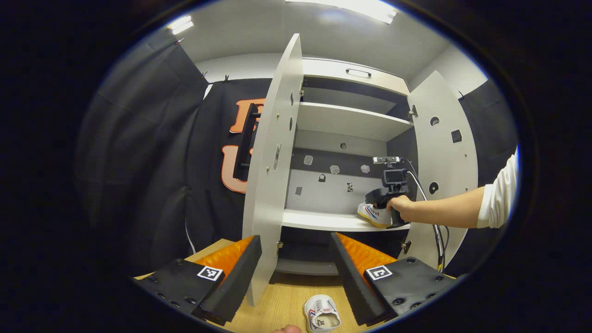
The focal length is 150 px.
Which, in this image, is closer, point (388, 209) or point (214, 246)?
point (388, 209)

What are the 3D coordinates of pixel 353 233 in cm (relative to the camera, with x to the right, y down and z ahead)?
(29.0, 36.8, 63.8)

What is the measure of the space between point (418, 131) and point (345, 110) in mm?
306

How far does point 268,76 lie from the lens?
3.544 feet

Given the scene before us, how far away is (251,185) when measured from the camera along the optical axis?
17.3 centimetres

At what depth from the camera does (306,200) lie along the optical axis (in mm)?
700

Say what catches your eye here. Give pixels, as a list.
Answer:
- floor (277, 305)

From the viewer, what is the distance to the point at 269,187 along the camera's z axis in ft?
0.771

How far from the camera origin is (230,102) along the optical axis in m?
0.990

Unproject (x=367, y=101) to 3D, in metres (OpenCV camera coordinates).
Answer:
(0.361, -0.384, 0.607)

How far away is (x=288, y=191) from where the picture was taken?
71.0 centimetres

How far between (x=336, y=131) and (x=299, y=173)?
304 millimetres

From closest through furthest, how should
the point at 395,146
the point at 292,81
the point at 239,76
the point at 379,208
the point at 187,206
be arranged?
the point at 292,81
the point at 379,208
the point at 395,146
the point at 187,206
the point at 239,76

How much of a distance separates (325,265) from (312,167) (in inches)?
20.18

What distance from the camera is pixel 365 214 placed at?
48.7cm

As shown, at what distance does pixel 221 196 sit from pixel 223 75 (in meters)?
1.332

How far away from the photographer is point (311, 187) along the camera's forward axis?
0.705 metres

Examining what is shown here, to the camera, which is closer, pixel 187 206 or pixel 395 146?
pixel 395 146
